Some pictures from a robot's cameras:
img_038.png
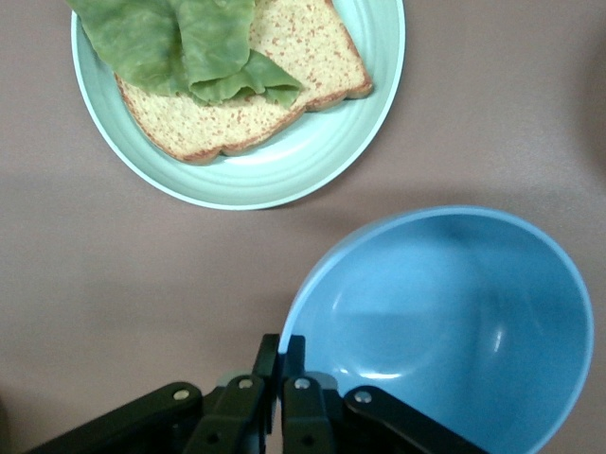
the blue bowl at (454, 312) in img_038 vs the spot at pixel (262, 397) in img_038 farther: blue bowl at (454, 312) in img_038
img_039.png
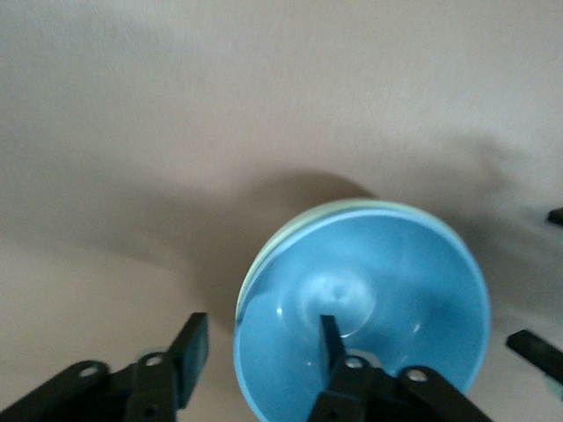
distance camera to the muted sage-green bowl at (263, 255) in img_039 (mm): 164
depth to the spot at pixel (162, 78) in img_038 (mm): 215
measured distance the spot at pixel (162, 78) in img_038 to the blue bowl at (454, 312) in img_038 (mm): 213
